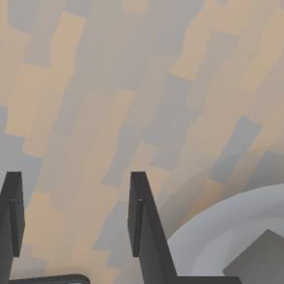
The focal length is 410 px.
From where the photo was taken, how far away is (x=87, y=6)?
20.7 centimetres

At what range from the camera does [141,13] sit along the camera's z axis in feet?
0.701

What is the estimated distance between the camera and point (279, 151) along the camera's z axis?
0.887 feet

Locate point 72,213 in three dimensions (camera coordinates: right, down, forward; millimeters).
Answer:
(-45, 47, 266)

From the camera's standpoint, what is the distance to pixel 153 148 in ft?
0.831

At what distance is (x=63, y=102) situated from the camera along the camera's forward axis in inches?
8.99

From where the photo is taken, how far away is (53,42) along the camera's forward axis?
0.212 m

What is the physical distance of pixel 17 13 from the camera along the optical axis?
0.201 m

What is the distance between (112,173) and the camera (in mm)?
257

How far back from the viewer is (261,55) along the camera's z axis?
9.34 inches

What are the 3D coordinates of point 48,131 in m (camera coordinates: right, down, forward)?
(-0.054, -0.006, 0.235)
